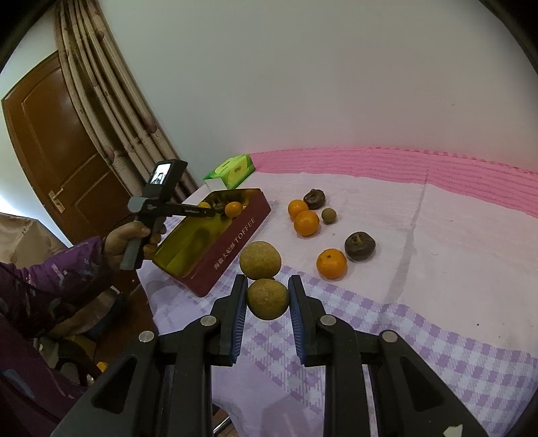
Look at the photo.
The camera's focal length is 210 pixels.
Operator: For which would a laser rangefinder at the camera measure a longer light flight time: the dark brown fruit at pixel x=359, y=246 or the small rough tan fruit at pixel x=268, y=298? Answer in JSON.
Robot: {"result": "the dark brown fruit"}
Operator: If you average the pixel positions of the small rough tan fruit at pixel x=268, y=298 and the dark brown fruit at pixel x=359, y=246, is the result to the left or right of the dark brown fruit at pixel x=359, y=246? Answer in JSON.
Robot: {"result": "left"}
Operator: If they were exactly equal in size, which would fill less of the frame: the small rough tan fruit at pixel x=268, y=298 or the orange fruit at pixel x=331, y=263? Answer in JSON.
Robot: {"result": "the orange fruit"}
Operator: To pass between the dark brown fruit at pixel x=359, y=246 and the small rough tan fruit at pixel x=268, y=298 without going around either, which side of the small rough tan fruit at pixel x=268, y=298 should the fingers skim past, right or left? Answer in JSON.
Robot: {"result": "right"}
